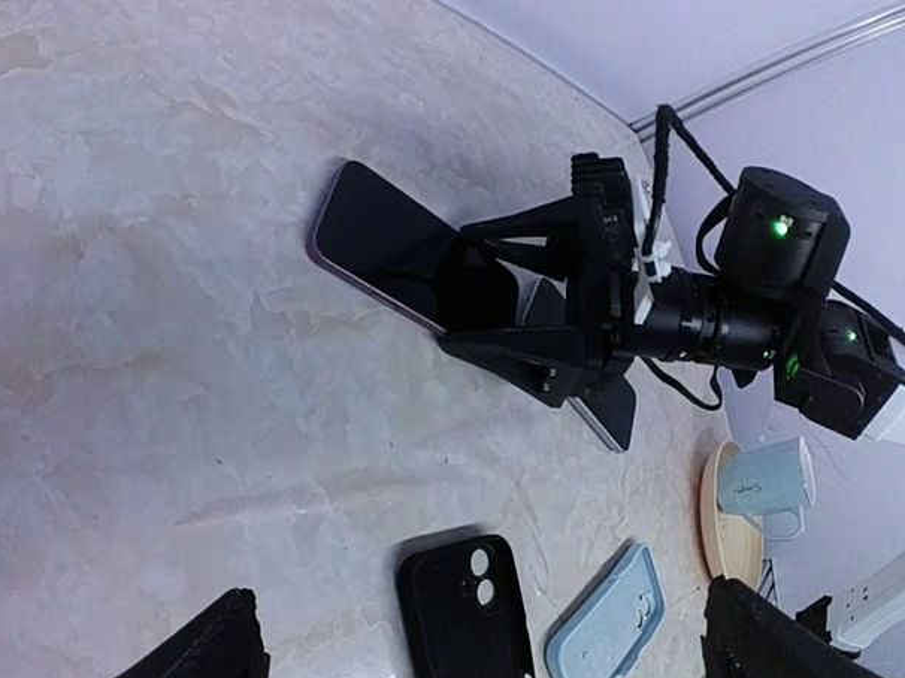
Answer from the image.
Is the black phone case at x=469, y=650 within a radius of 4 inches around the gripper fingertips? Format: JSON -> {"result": false}
